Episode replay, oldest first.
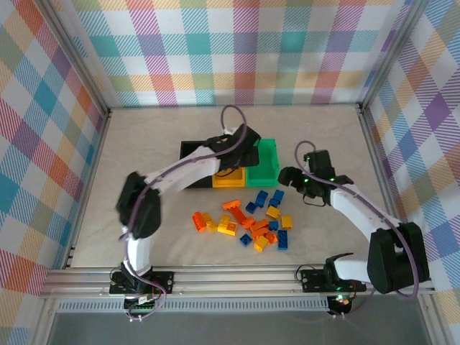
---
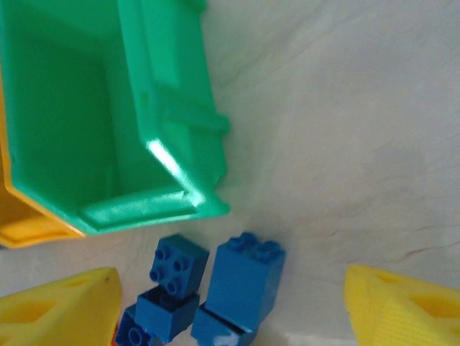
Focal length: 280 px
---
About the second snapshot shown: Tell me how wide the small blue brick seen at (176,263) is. 35 millimeters
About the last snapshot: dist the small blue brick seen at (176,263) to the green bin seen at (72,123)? 127 millimeters
